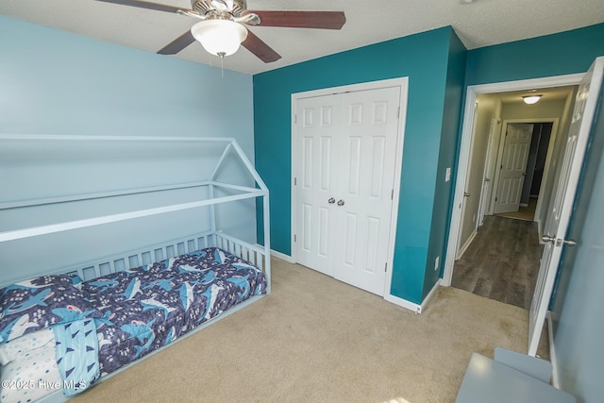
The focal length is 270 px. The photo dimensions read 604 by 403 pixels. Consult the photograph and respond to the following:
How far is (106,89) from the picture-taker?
2373 mm

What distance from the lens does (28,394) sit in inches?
58.6

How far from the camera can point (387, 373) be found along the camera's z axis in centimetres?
182

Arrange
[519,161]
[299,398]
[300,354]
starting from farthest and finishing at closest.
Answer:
[519,161], [300,354], [299,398]

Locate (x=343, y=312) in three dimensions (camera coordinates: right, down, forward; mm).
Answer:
(385, 1022, 2469)

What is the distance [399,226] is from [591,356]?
1.39 meters

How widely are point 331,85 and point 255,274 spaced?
2.02 m

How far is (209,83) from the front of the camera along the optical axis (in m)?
3.04

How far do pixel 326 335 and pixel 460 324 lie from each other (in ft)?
3.85

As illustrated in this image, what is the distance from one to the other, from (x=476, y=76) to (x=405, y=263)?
186cm

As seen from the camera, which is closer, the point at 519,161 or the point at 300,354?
the point at 300,354

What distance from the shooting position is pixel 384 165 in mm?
2482

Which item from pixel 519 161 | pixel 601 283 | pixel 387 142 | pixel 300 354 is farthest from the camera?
pixel 519 161

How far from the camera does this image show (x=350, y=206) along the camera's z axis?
2.79 m

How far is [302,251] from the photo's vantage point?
132 inches

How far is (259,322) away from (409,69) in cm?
248

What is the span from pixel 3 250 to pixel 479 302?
13.4ft

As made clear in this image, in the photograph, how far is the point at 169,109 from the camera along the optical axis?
2.78 meters

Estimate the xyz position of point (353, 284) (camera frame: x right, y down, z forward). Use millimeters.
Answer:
(556, 898, 2910)

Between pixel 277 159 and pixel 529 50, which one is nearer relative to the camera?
pixel 529 50

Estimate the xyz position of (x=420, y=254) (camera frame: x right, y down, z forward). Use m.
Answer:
(1.05, 0.47, 2.39)

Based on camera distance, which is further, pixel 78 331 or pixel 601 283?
pixel 78 331

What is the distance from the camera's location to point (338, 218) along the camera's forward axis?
2.92 m
